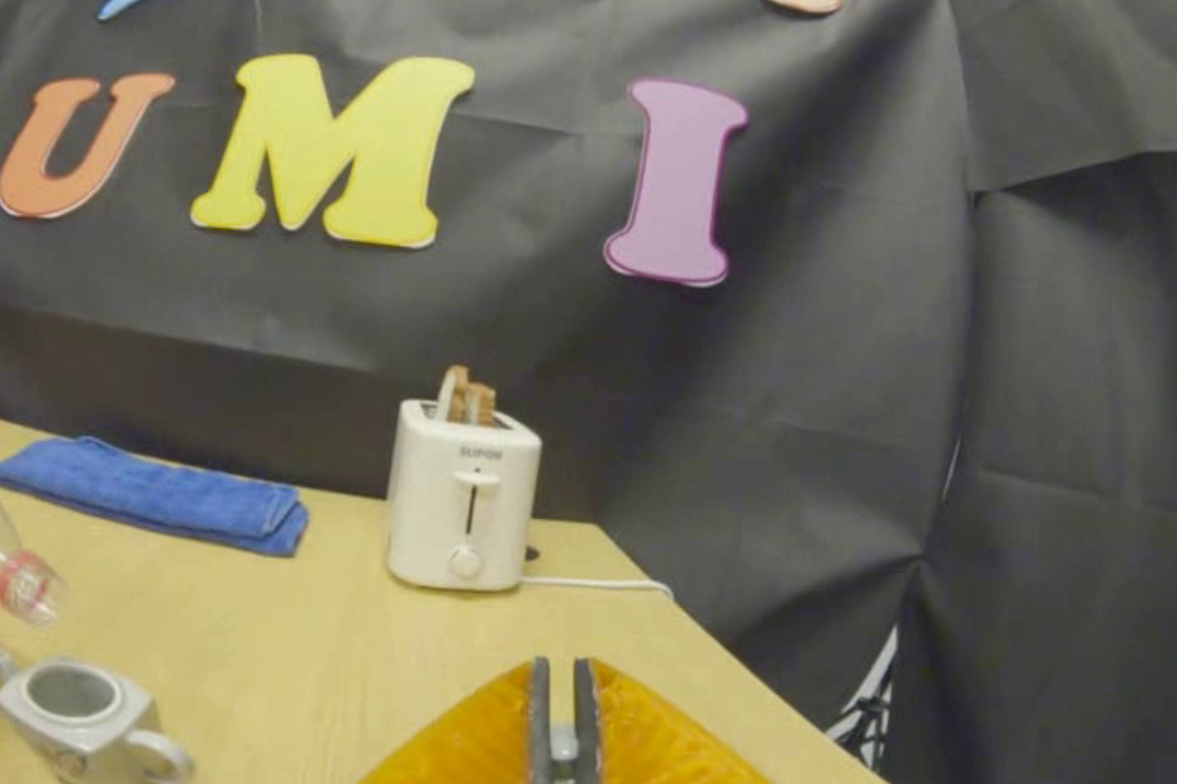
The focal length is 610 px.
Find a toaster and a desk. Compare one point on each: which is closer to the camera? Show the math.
Toaster: at (464, 493), depth: about 53.2 cm
Desk: at (341, 645), depth: about 39.9 cm
Comparison: 39.9 < 53.2
Closer to the camera: desk
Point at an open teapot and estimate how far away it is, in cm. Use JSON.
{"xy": [91, 720], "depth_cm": 15.9}
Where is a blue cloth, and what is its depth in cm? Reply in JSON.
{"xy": [156, 493], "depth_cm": 53.8}
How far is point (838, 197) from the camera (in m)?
0.69
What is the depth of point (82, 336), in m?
0.66
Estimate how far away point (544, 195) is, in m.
0.68
